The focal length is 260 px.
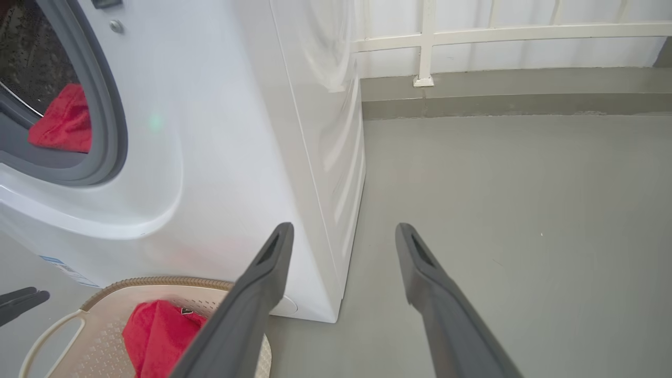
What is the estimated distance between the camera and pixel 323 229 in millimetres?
309

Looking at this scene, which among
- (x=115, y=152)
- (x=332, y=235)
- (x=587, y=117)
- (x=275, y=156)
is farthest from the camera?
(x=587, y=117)

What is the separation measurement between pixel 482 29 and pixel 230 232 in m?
0.952

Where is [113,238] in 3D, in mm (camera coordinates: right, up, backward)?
(-299, -64, -341)

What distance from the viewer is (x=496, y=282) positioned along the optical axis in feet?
1.413

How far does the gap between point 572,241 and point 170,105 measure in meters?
0.647

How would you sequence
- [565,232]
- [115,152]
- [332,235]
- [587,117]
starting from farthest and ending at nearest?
[587,117], [565,232], [332,235], [115,152]

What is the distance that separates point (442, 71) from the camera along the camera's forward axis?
0.992 meters

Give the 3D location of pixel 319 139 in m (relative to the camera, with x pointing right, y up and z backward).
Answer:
(-0.015, 0.055, -0.277)

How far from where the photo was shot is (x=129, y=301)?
1.293 feet

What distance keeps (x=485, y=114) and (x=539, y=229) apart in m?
0.471

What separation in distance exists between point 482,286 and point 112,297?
0.589m

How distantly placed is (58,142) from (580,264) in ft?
2.686

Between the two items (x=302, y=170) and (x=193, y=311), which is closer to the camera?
(x=302, y=170)

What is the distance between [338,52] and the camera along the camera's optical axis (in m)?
0.343

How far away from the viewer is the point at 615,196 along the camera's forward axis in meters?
0.513

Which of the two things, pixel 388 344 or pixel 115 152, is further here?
pixel 388 344

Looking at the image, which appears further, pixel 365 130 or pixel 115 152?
pixel 365 130

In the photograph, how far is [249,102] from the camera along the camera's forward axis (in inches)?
6.46

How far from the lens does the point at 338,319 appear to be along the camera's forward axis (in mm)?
424

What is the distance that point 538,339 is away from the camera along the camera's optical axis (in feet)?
1.171

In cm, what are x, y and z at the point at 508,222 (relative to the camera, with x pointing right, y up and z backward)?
(35.7, -6.4, -51.4)

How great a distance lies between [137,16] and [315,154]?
0.552 ft
